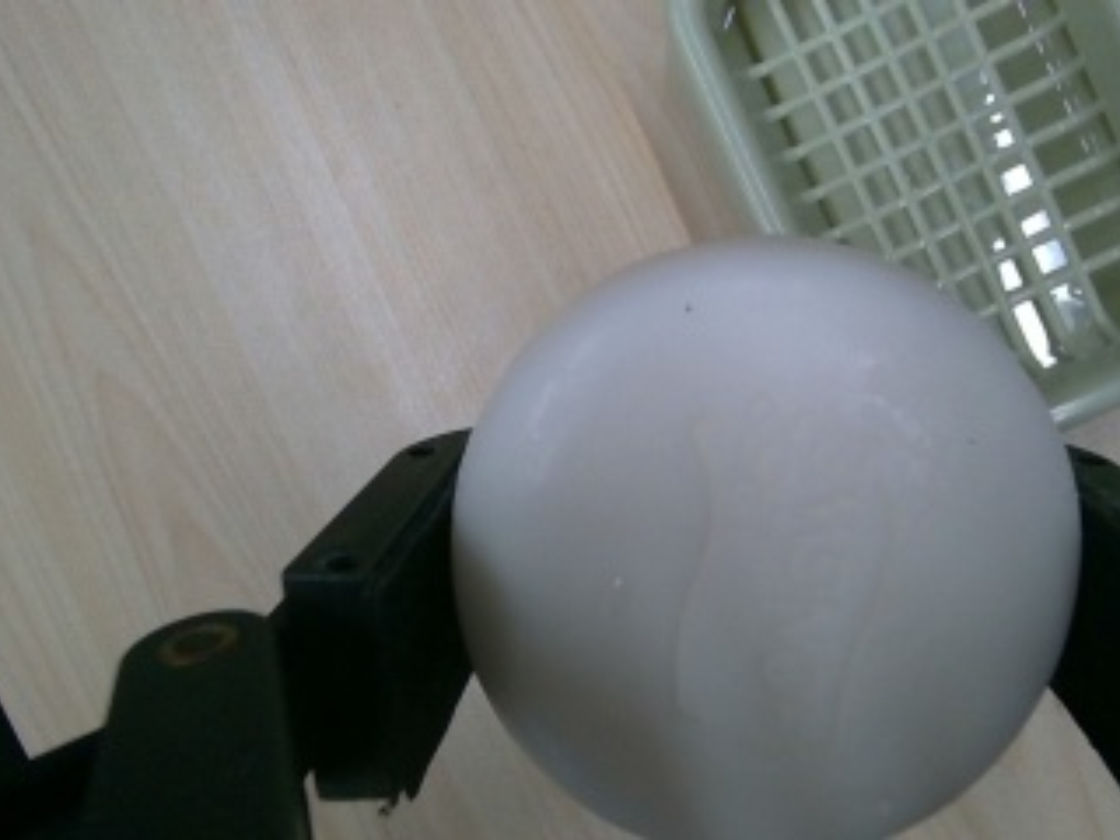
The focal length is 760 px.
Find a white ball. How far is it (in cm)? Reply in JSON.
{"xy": [768, 523], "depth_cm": 6.8}
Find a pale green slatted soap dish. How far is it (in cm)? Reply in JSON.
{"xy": [964, 134], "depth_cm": 16.6}
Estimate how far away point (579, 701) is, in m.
0.073
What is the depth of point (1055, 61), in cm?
15.9
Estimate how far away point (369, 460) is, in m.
0.194
